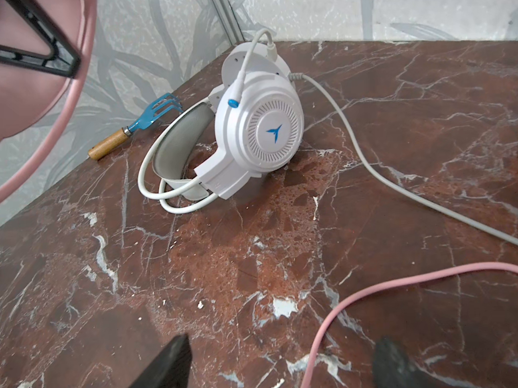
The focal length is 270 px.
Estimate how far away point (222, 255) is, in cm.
26.3
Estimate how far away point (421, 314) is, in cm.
17.2
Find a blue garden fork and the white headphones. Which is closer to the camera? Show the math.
Blue garden fork: pixel (169, 103), depth ≈ 52.9 cm
White headphones: pixel (254, 103), depth ≈ 24.5 cm
Compare the depths: 24.5 < 52.9
Answer: white headphones
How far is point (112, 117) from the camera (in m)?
0.619
